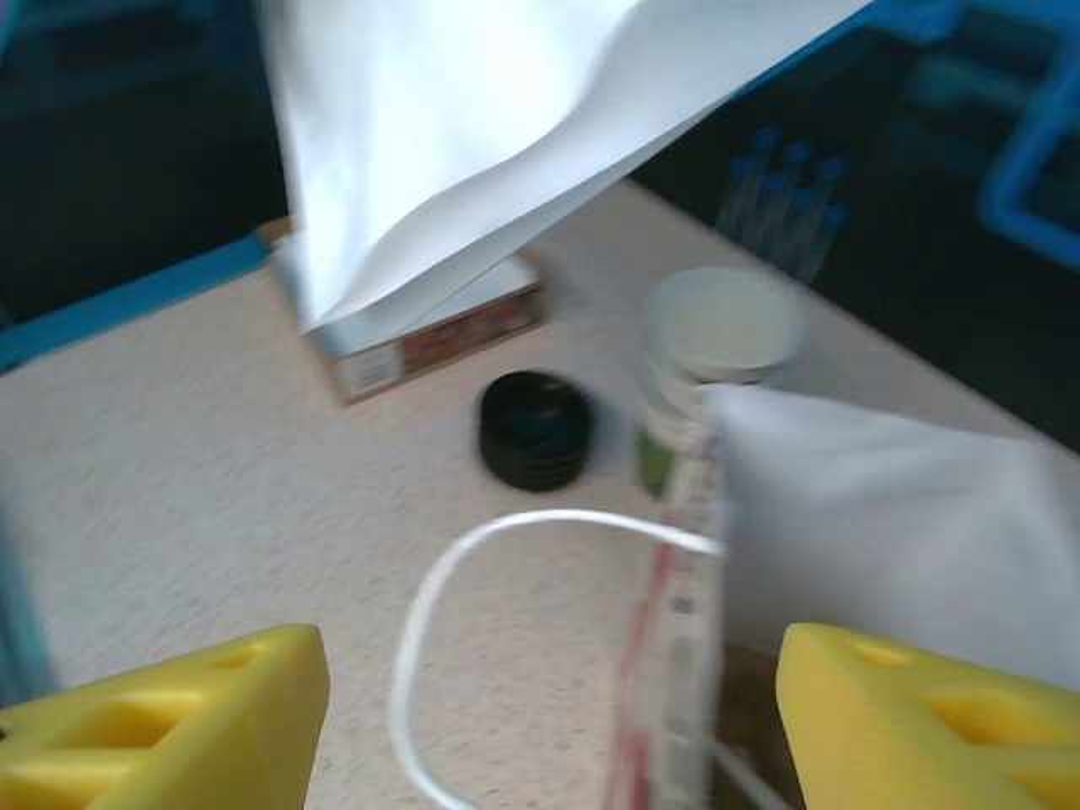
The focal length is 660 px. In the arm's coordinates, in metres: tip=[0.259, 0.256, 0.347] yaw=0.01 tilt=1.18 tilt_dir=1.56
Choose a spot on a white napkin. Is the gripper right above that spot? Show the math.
White napkin: pixel (436, 118)
Spot straight below the gripper: below the picture
Error right in the picture ≈ -0.031 m
Error up in the picture ≈ 0.142 m
Picture right, in the arm's axes = (cos(yaw), sin(yaw)) = (cos(0.01), sin(0.01)) = (1.000, 0.010)
Picture up, in the arm's axes = (-sin(yaw), cos(yaw)) = (-0.010, 1.000)
Move = error right · picture right + error up · picture up = -0.031 · (1.000, 0.010) + 0.142 · (-0.010, 1.000) = (-0.032, 0.142) m
Goal = tip + move = (0.259, 0.256) + (-0.032, 0.142) = (0.227, 0.398) m
Length of the move = √((-0.032)² + 0.142²) = 0.146 m
Lined up (within 0.02 m)? 0.146 ≥ 0.02, so no
